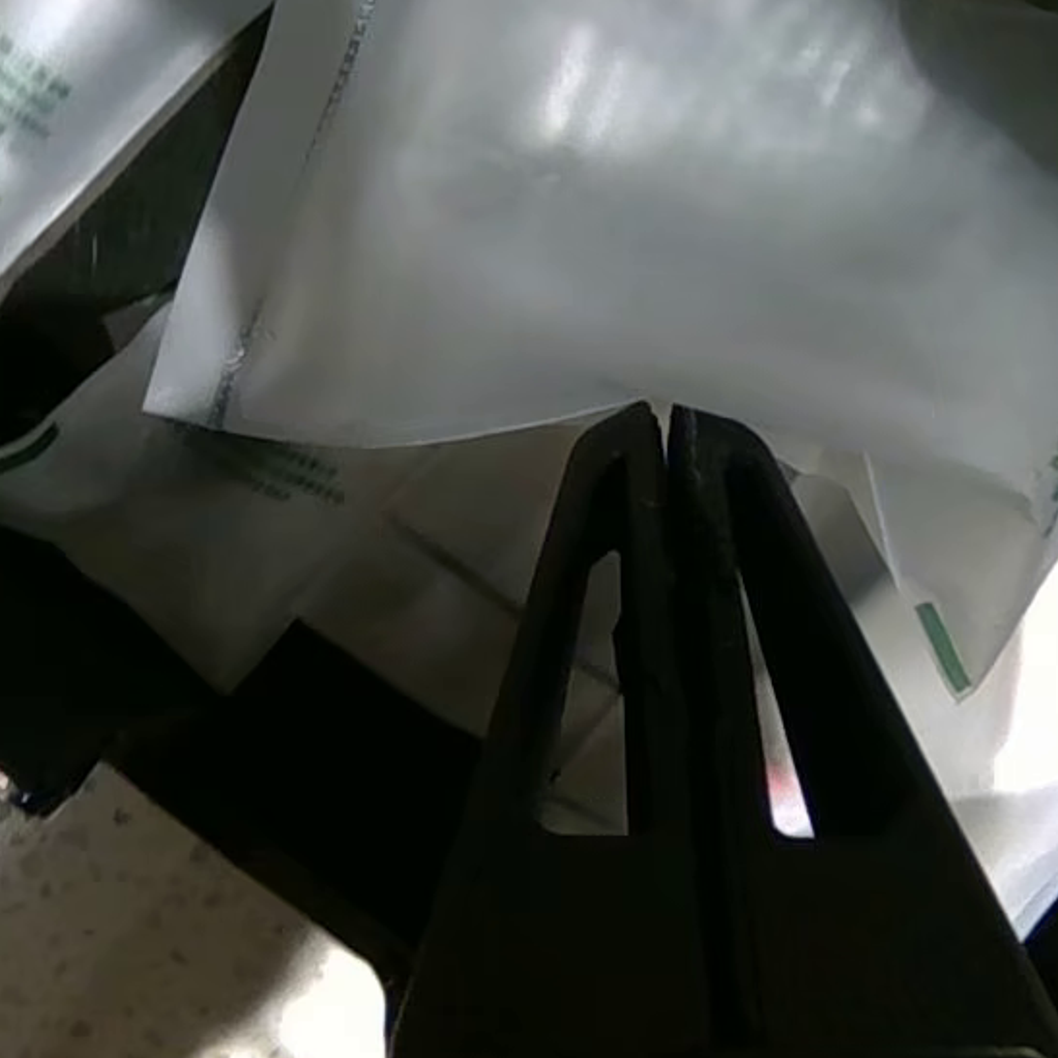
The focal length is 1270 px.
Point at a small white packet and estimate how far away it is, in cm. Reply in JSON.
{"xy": [204, 521], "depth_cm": 14.0}
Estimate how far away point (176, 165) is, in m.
0.138
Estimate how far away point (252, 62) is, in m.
0.135
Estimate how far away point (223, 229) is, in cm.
12.8
